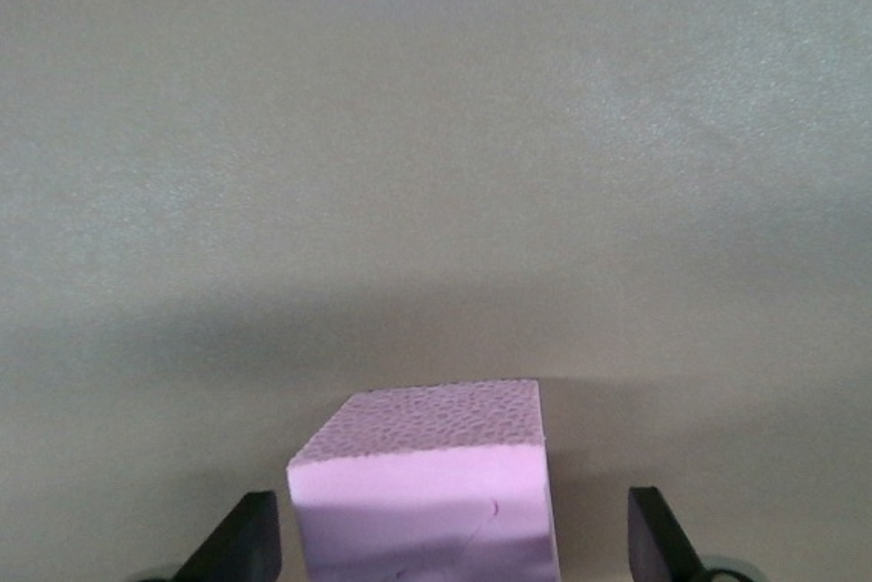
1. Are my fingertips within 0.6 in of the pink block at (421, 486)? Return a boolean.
False
